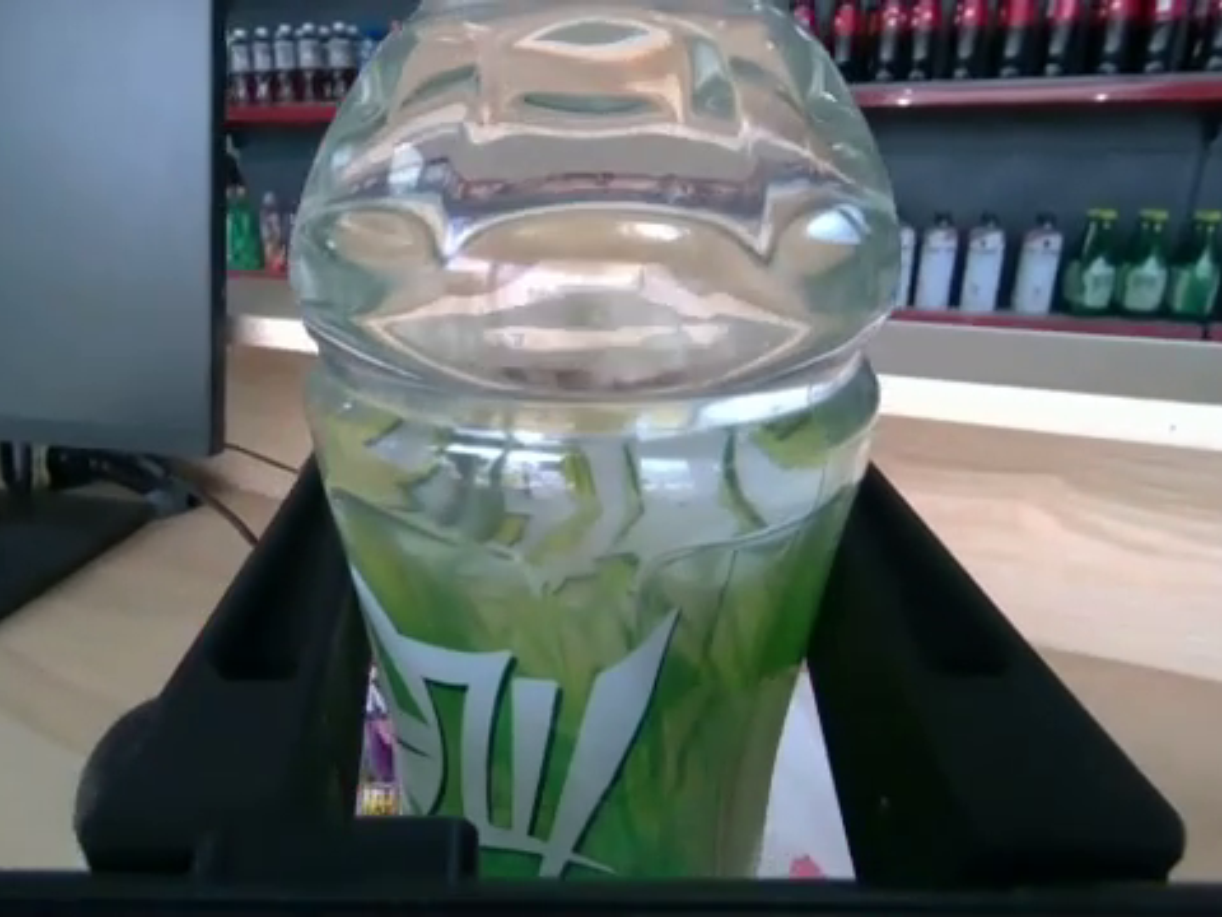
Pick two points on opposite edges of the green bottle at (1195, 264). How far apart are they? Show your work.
Physical size ~ 19.9 cm
Opposite edges: (1195, 215), (1195, 319)
Size in the image = 319 - 215 = 104 px
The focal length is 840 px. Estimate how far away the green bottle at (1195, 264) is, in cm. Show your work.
Depth = focal length * physical size / size in the image = 840 * 19.9 / 104 = 160.7 cm
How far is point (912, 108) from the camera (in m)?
1.714
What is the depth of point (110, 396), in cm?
52.1
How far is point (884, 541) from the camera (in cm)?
9.8
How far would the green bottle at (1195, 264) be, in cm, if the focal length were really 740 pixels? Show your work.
Depth = focal length * physical size / size in the image = 740 * 19.9 / 104 = 141.6 cm
